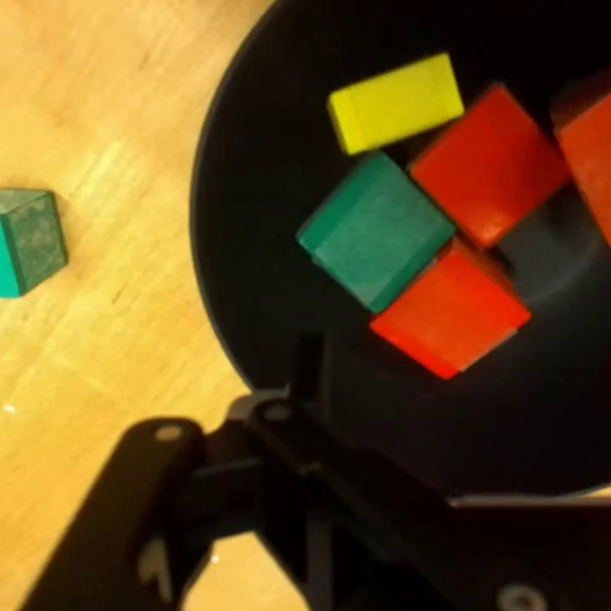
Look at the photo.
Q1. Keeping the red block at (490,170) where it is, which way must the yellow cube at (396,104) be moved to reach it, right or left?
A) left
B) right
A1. B

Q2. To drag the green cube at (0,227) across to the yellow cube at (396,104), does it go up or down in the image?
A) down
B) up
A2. B

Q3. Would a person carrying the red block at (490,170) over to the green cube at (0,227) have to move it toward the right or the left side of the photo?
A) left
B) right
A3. A

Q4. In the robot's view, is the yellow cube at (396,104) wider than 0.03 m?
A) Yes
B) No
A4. B

